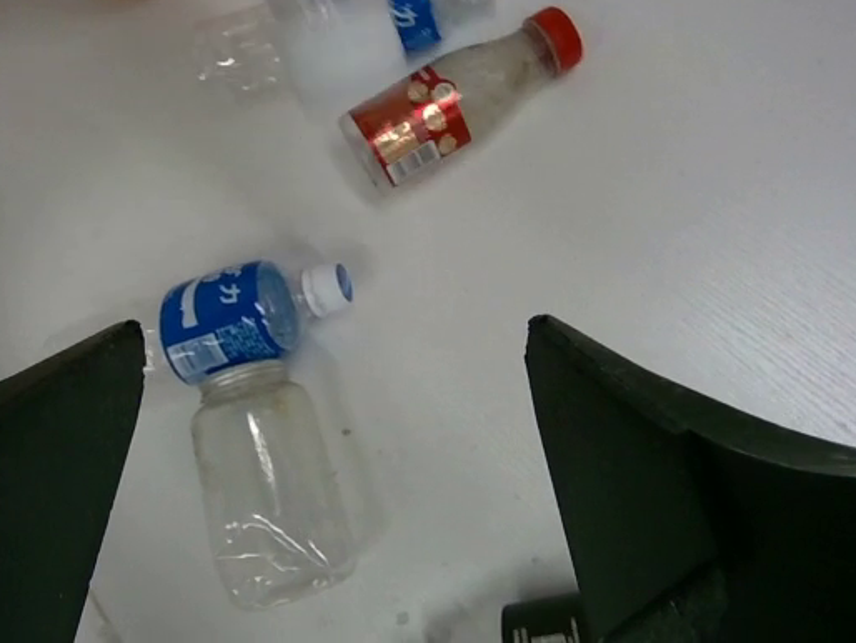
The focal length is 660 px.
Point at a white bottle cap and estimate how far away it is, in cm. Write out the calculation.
Pixel: (327, 284)
Edge pixels: (318, 265), (335, 310)
Size in pixels = √((335 - 318)² + (310 - 265)²) = 48 px
Real size ≈ 2.8 cm
Distance from the camera = focal length × real size / size in pixels = 660 × 2.8 / 48 = 38.5 cm
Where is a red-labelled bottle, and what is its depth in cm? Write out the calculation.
Pixel: (460, 97)
Edge pixels: (361, 158), (575, 29)
Size in pixels = √((575 - 361)² + (158 - 29)²) = 250 px
Real size ≈ 15.1 cm
Distance from the camera = focal length × real size / size in pixels = 660 × 15.1 / 250 = 39.9 cm
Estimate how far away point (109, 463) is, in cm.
12.7
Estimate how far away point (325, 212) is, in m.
0.44
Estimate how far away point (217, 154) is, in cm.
48.4
